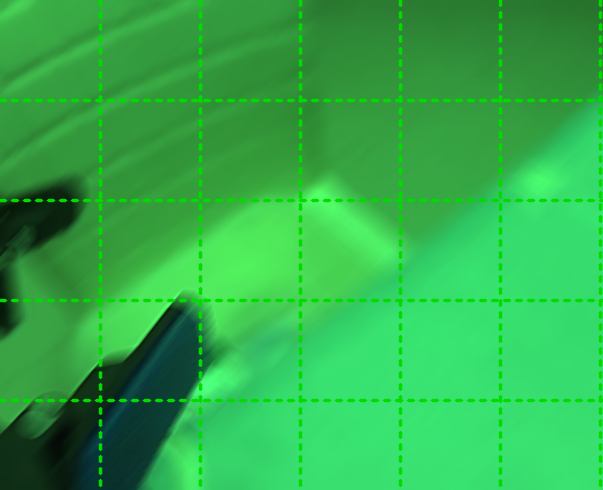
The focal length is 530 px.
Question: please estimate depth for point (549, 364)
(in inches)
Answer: The camera sees point (549, 364) at a depth of 8.8 inches.

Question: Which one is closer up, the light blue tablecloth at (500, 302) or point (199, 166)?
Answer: Looking at the light blue tablecloth at (500, 302) and point (199, 166), the camera sits closer to the light blue tablecloth at (500, 302).

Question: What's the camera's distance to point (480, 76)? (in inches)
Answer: Judging by eye, point (480, 76) is 60.1 inches from the camera.

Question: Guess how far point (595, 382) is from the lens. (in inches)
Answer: The camera is separated from point (595, 382) by 8.4 inches.

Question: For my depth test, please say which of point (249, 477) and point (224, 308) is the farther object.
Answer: As for point (249, 477) and point (224, 308), the farther away is point (224, 308).

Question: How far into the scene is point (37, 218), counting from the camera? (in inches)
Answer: The distance between the lens and point (37, 218) is 6.4 inches.

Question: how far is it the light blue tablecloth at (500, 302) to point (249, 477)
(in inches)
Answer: The vector from the light blue tablecloth at (500, 302) to point (249, 477) has a length of 5.7 inches.

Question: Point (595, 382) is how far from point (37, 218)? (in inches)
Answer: A straight line from point (37, 218) to point (595, 382) would be 9.4 inches long.

